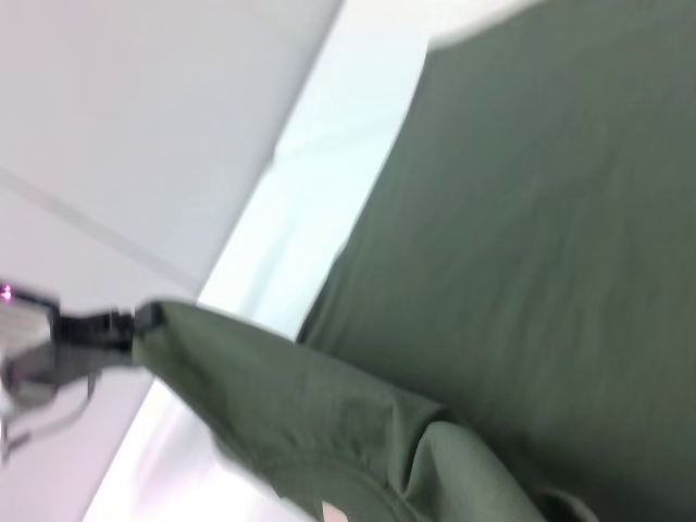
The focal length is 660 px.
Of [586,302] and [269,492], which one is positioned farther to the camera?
[269,492]

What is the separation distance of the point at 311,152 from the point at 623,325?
0.566m

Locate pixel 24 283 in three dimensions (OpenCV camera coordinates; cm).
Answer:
(-40.3, 2.6, 81.3)

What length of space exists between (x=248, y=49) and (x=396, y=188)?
1.539 ft

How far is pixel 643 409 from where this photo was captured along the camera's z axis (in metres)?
0.325

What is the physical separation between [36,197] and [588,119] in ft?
2.173

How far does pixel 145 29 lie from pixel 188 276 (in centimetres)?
33.6

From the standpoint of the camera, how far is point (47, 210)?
0.828m

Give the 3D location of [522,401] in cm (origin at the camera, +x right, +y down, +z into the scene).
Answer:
(9.8, 8.1, 38.6)

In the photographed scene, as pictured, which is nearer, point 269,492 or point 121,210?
point 269,492

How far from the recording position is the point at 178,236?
36.20 inches

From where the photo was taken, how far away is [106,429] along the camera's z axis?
0.864 m

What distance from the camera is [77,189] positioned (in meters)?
0.847

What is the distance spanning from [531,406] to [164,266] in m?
0.646

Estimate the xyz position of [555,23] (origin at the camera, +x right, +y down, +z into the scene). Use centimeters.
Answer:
(16.5, -19.6, 54.6)

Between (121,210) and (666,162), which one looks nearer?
(666,162)

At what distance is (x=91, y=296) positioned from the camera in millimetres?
859

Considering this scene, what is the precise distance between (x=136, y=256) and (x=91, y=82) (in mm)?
230

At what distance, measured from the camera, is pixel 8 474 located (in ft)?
2.625

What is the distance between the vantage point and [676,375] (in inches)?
12.60

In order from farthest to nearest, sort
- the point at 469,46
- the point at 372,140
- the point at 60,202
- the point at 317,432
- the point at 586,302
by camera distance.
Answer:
the point at 60,202
the point at 372,140
the point at 469,46
the point at 317,432
the point at 586,302

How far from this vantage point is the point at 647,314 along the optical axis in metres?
0.349

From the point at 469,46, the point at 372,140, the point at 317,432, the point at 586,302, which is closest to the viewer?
the point at 586,302
